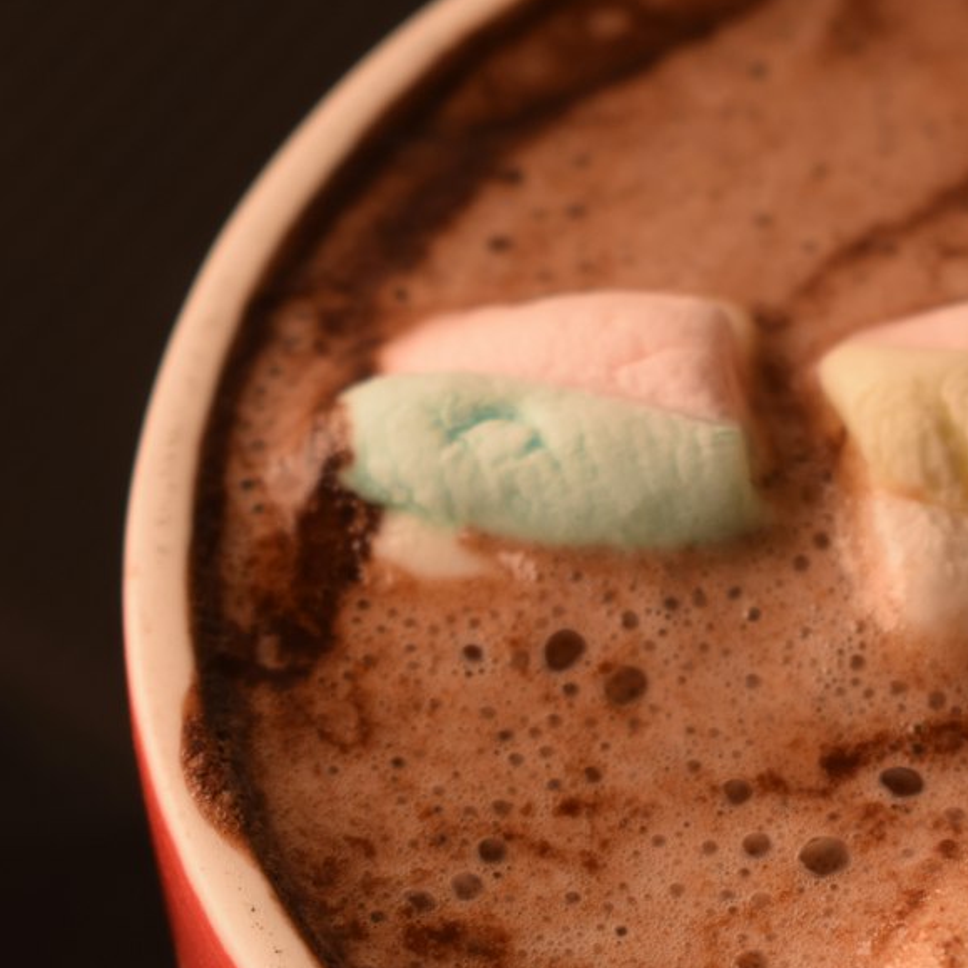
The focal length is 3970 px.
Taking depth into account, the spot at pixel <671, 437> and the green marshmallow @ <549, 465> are 0.5 cm apart.
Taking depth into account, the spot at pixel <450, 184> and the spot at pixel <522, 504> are 2.3 cm apart.
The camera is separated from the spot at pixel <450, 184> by 18.5 cm.
